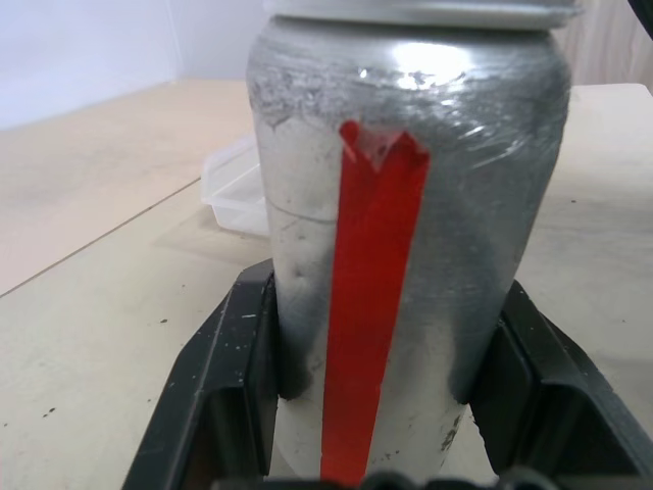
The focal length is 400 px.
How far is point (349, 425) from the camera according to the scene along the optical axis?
0.07m

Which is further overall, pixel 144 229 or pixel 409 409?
pixel 144 229

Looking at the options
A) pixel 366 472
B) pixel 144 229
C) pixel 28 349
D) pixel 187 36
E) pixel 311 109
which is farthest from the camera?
pixel 187 36

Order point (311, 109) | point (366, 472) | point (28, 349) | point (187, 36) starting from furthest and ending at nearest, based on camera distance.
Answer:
point (187, 36) → point (28, 349) → point (366, 472) → point (311, 109)

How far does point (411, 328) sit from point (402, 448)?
33 mm

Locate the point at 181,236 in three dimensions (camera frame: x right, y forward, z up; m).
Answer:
(-0.098, 0.272, 0.007)

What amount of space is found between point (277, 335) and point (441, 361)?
3.1 centimetres

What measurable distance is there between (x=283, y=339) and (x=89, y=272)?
21.8 cm

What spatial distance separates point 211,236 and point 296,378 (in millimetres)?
205

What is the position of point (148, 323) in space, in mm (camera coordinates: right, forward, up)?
(-88, 199, -38)

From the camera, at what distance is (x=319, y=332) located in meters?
0.07

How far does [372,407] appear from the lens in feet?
0.23

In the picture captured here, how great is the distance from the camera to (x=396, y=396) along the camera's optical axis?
0.07m

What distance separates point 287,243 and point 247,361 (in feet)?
0.06

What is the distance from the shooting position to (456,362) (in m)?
0.07

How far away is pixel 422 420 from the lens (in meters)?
0.07

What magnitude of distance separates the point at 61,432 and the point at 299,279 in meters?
0.14

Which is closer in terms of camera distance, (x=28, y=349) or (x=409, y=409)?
(x=409, y=409)

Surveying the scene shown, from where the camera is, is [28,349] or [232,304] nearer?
[232,304]

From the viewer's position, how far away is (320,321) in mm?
65

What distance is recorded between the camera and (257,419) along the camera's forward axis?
0.06 meters

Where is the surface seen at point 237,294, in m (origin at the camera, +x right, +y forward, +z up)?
(-0.016, 0.075, -0.009)

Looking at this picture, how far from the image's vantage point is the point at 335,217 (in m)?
0.06
